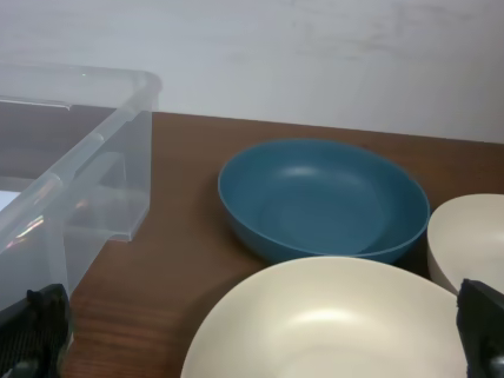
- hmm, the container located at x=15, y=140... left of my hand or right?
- I'm going with left.
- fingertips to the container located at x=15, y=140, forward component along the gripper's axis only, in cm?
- Still 29.5 cm.
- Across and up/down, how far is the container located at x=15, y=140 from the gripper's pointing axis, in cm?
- Move 25.0 cm left and 7.0 cm down.
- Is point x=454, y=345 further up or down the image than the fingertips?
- In the image, point x=454, y=345 appears further down.
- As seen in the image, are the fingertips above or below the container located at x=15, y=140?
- In the image, the fingertips are below the container located at x=15, y=140.
